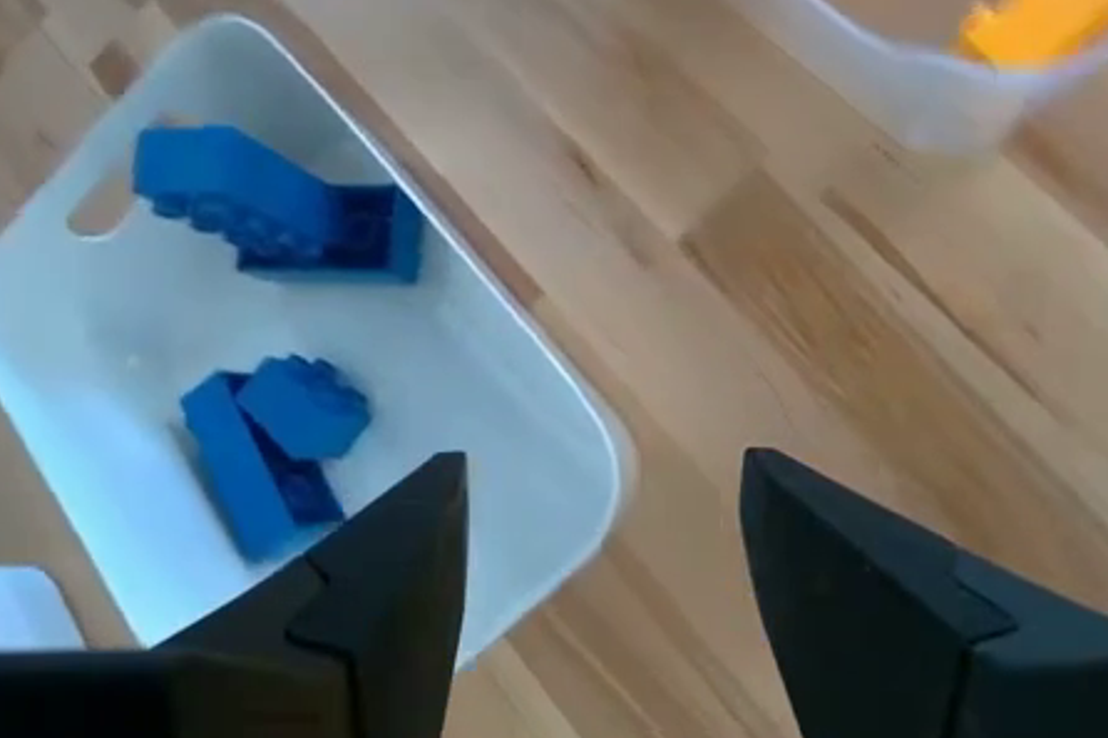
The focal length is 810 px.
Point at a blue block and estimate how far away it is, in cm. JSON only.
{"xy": [304, 403], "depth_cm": 27.2}
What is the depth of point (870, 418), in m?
0.249
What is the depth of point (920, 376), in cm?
24.7
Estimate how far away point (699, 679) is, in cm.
25.4
